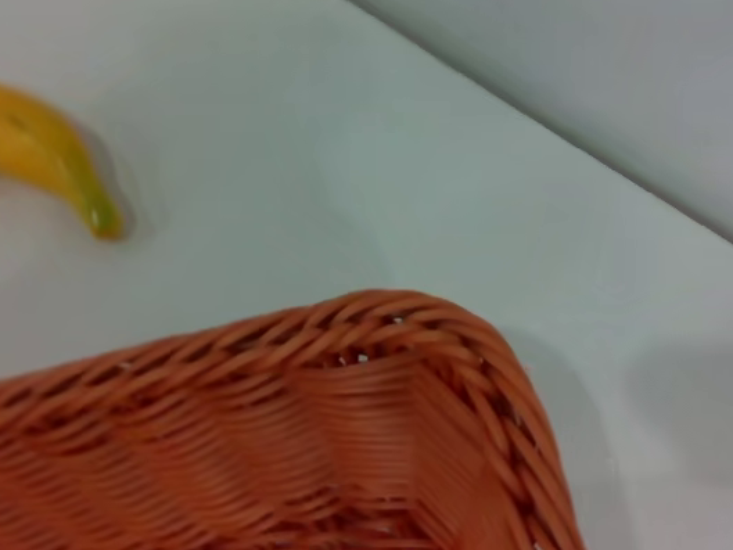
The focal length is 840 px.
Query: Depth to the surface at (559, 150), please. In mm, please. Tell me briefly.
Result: Relative to the camera, the surface at (559, 150) sits at a depth of 352 millimetres.
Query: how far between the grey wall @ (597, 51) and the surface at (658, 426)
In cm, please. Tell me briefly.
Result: The distance of the grey wall @ (597, 51) from the surface at (658, 426) is about 13.9 centimetres.
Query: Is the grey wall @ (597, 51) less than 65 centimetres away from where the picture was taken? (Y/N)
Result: Y
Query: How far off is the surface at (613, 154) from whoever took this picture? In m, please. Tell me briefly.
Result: From where the picture was taken, the surface at (613, 154) is about 0.357 metres away.
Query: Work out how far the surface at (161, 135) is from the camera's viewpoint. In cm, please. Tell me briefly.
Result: Measured from the camera, the surface at (161, 135) is 35.4 centimetres away.
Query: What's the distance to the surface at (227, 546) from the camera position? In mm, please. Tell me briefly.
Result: From the lens, the surface at (227, 546) is about 262 millimetres away.
